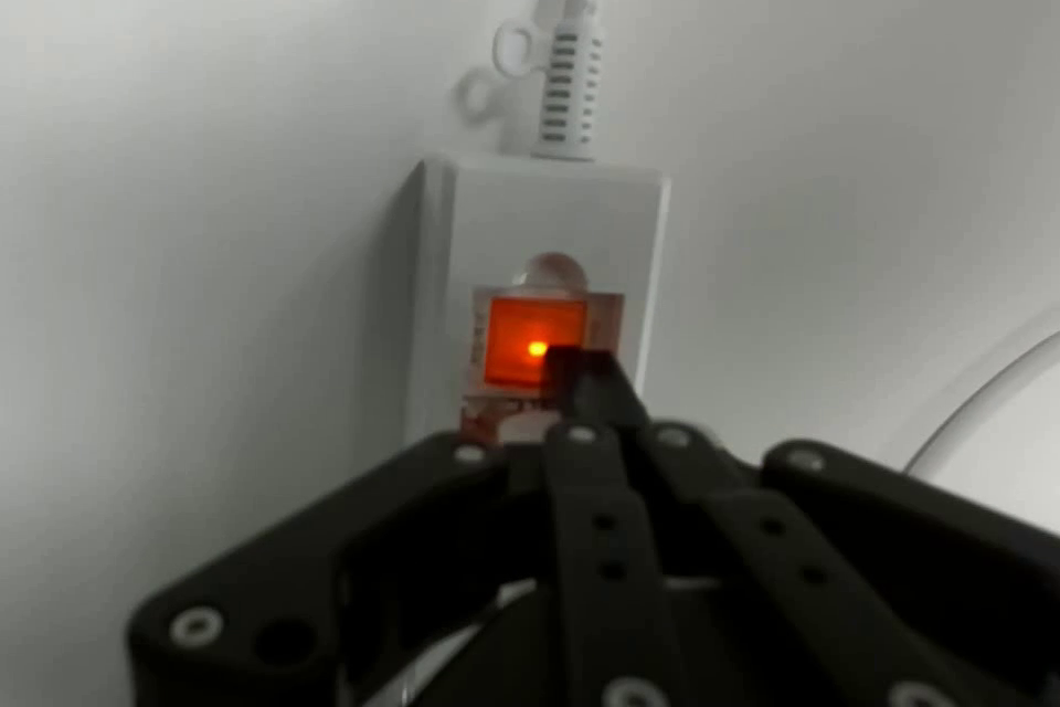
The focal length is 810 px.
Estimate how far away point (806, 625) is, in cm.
8.0
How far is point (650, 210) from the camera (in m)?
0.17
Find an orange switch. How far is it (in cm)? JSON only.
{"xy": [533, 324], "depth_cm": 17.0}
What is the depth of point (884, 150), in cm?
21.3
